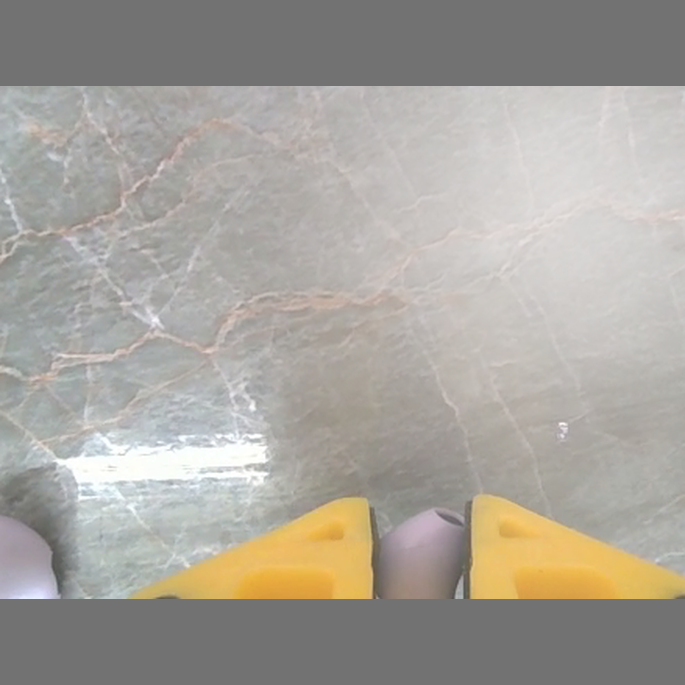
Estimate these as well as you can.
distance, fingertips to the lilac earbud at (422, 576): 0.3 inches
